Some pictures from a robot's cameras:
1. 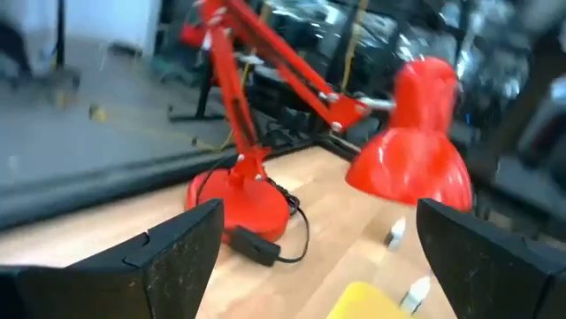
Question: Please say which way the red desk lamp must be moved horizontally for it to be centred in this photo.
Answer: left

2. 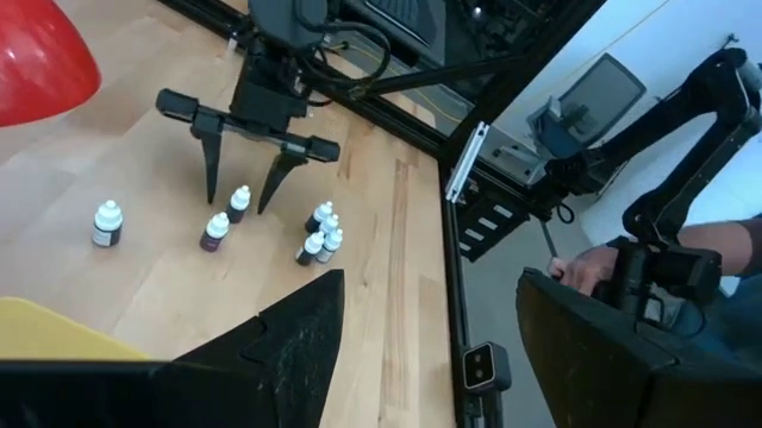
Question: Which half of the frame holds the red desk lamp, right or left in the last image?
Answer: left

